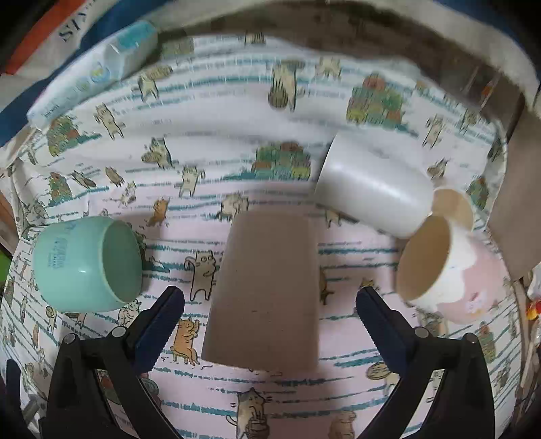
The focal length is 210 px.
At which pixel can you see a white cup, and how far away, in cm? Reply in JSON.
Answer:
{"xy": [374, 186], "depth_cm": 16.4}

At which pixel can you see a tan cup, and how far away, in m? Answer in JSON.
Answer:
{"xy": [267, 292], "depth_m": 0.109}

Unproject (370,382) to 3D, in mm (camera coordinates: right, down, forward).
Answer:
(84, 130, 123)

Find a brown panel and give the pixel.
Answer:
(517, 209)

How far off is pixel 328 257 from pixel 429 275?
9.8cm

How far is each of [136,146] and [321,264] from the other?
0.245 m

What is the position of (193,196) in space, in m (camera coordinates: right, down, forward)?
(-0.093, -0.038, 0.237)

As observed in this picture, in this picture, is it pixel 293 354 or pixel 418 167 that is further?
pixel 418 167

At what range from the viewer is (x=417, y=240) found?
16.0cm

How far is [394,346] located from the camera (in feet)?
0.210

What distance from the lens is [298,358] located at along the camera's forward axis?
88 millimetres

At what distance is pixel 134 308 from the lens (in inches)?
6.22

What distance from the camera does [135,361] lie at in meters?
0.053

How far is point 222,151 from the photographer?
0.225 m

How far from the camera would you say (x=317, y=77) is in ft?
0.491

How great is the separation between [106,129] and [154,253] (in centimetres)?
16.1

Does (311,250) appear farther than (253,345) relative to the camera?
Yes

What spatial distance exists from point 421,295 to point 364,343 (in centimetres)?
6.4

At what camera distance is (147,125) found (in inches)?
6.89

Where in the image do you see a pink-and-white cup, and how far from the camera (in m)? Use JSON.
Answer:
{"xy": [443, 267], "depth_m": 0.106}

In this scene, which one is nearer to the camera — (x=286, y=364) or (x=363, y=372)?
(x=286, y=364)
